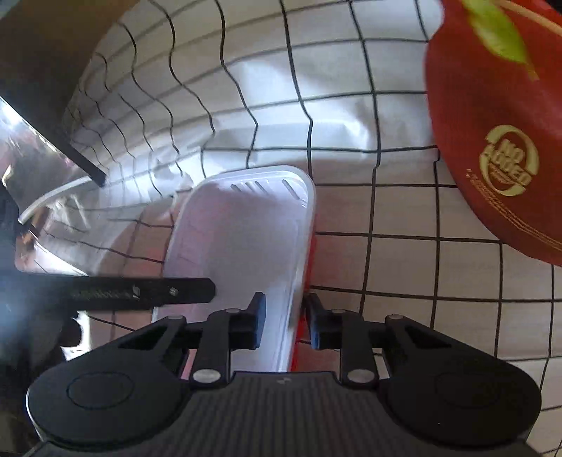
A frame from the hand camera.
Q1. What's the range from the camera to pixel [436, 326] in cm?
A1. 13.6

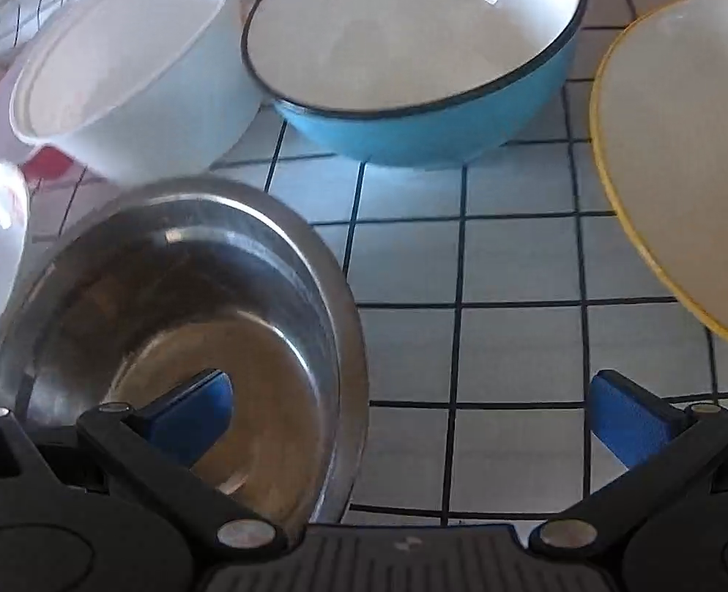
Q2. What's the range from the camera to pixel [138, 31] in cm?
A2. 28.3

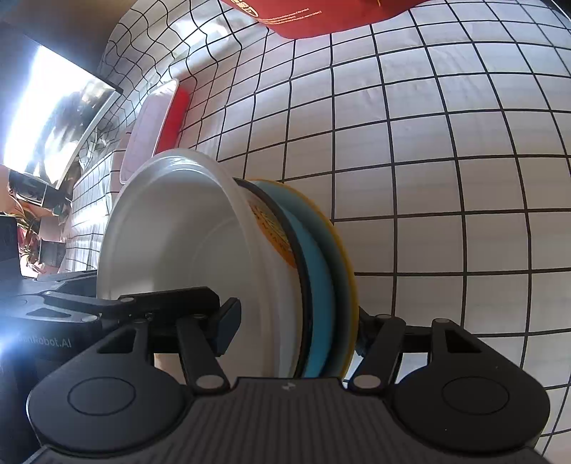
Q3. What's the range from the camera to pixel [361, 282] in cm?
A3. 17.6

